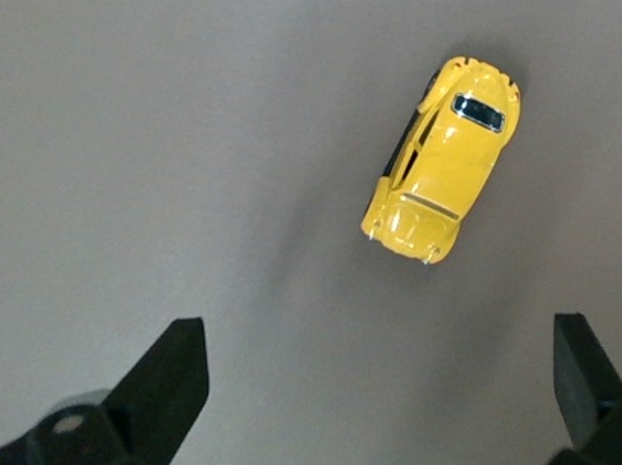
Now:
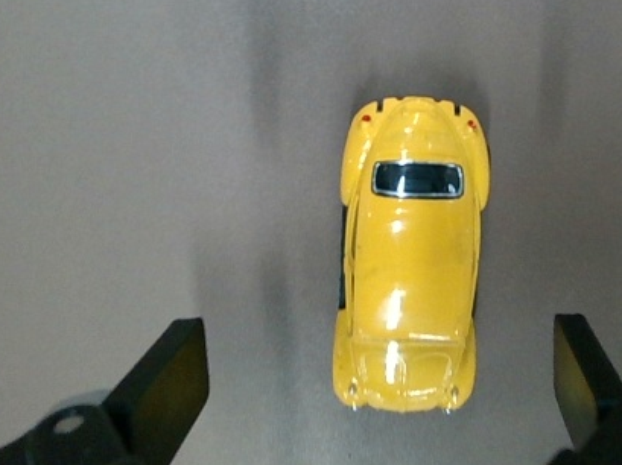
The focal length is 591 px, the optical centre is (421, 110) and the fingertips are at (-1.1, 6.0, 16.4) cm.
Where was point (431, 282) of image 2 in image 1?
[459, 174]
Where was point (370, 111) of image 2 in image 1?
[460, 61]
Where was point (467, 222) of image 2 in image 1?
[495, 148]
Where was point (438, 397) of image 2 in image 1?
[423, 251]
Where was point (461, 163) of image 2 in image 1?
[504, 113]
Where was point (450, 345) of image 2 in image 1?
[450, 219]
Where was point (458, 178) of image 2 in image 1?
[500, 121]
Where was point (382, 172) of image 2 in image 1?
[459, 100]
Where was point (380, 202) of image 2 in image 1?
[451, 116]
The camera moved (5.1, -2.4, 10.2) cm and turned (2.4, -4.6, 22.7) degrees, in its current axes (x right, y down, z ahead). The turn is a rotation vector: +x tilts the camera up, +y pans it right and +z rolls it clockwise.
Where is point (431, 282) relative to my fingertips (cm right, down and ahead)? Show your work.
Match in image 1: (459, 174)
Lens distortion: small
Corrected for the turn = (459, 174) rotated by (-2.4, 4.6, -22.7) degrees = (533, 170)
Shift in y = 170 − 282 = -112 px
Pixels from centre = 170 − 110 = 60 px
Depth = (focal length × move down − pixels from centre × move ahead) ÷ shift = (591 × (-2.4) − 60 × 10.2) ÷ (-112) = (-1418.4 − 612) ÷ (-112) = -2030.4 ÷ (-112) = 18.1 cm
Right of the camera = (x − centre x) × depth ÷ focal length = (431 − 421) × 18.1 ÷ 591 = 0.3 cm
Down from the camera = (y − centre y) × depth ÷ focal length = (282 − 110) × 18.1 ÷ 591 = 5.3 cm
Offset = (right, down, depth) − fingertips = (0.3, 5.3, 18.1) − (-1.1, 6.0, 16.4) = (1.4, -0.7, 1.7) cm
Between the fingers? no
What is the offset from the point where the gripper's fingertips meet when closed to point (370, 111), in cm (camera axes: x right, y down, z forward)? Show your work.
Match in image 1: (460, 61)
Lens distortion: small
Corrected for the turn = (460, 61) rotated by (-2.4, 4.6, -22.7) degrees = (489, 64)
Shift in x = 489 − 370 = 119 px
Pixels from centre = 489 − 421 = 68 px
Depth = (focal length × move right − pixels from centre × move ahead) ÷ shift = (591 × 5.1 − 68 × 10.2) ÷ 119 = (3014.1 − 693.6) ÷ 119 = 2320.5 ÷ 119 = 19.5 cm
Right of the camera = (x − centre x) × depth ÷ focal length = (370 − 421) × 19.5 ÷ 591 = -1.7 cm
Down from the camera = (y − centre y) × depth ÷ focal length = (111 − 110) × 19.5 ÷ 591 = 0.0 cm
Offset = (right, down, depth) − fingertips = (-1.7, 0.0, 19.5) − (-1.1, 6.0, 16.4) = (-0.6, -6.0, 3.1) cm
Between the fingers? no
